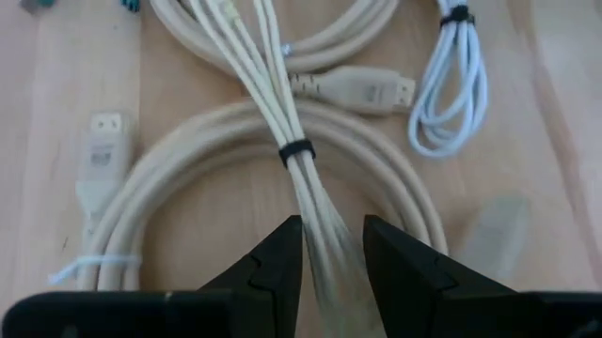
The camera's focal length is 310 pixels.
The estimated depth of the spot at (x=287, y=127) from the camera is 11.2cm.
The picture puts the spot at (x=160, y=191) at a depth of 11.1cm.
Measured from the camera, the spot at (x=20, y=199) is 12.0cm away.
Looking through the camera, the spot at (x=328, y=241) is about 10.6cm away.
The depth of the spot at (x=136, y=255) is 11.0cm.
